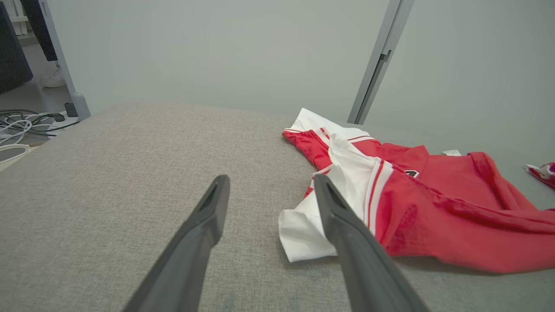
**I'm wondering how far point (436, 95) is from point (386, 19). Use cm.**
Roughly 32.4 centimetres.

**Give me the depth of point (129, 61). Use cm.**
Close to 66.1 centimetres.

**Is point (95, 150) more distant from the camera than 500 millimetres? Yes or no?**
no

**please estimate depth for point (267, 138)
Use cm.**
The depth is 35.0 centimetres.

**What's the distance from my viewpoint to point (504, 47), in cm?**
62.2 centimetres.

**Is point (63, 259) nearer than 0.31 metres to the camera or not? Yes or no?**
yes

